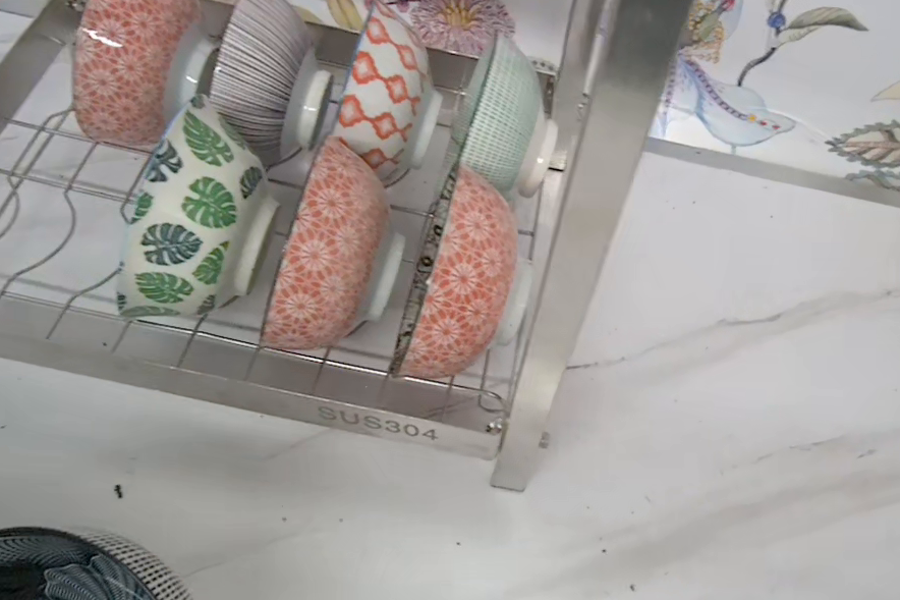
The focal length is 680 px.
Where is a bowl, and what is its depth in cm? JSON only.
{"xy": [203, 206], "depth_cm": 33.9}
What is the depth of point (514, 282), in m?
0.353
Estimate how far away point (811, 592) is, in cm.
40.3
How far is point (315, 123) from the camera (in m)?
0.441
